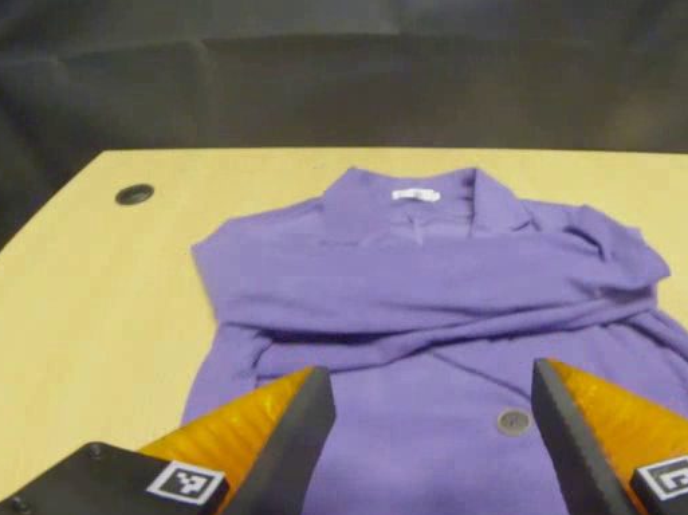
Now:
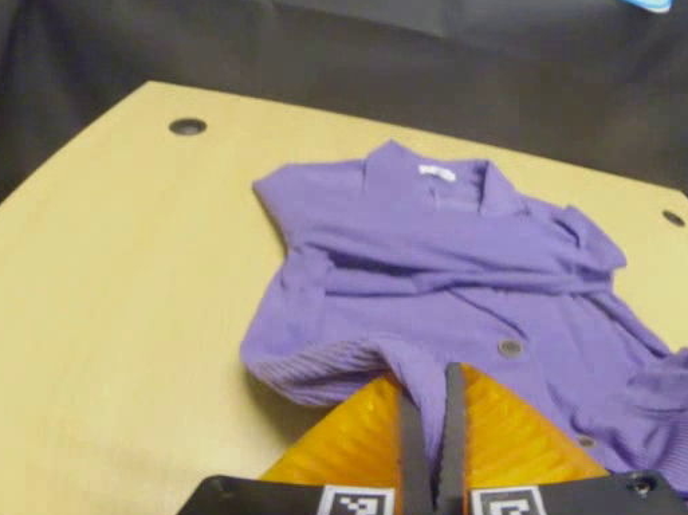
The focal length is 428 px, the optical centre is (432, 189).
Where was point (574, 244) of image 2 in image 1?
[597, 257]
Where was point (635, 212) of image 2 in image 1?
[670, 193]
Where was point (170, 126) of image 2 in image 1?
[117, 197]
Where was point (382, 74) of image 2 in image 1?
[341, 90]
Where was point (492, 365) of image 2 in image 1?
[493, 444]
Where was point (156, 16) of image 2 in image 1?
[99, 80]
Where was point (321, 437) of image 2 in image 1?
on the gripper
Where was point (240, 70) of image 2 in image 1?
[193, 118]
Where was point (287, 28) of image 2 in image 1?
[227, 63]
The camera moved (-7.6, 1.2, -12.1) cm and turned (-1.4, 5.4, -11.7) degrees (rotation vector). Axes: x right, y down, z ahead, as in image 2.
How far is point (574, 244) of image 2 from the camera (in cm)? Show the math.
In image 1: (597, 257)
Lens distortion: too large to triangulate
Depth by eye ≈ 49.4 cm
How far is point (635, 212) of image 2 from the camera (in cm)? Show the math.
In image 1: (670, 193)
Lens distortion: too large to triangulate
Depth by eye ≈ 75.0 cm
